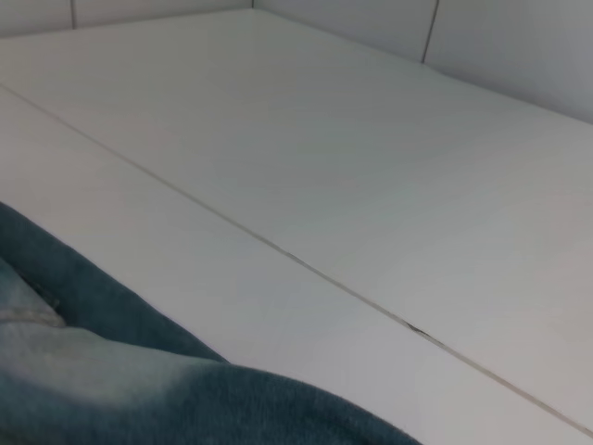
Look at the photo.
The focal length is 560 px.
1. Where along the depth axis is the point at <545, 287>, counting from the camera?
45.5 cm
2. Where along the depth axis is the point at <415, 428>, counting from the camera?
31.9 cm
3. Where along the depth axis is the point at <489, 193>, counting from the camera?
59.3 cm
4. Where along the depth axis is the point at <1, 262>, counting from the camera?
38.3 cm
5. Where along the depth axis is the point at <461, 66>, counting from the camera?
94.2 cm
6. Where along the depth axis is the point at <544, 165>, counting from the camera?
67.9 cm
